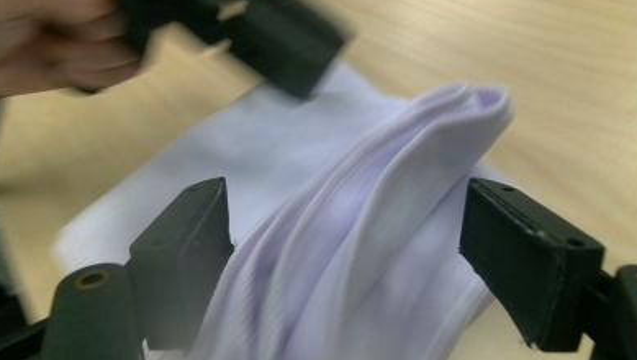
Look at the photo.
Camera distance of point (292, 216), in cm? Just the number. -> 19.5
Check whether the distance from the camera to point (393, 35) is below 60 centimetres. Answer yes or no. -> yes
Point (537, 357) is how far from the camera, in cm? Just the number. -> 15.2
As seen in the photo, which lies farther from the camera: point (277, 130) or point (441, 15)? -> point (441, 15)
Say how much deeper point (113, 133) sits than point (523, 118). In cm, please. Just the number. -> 5.7
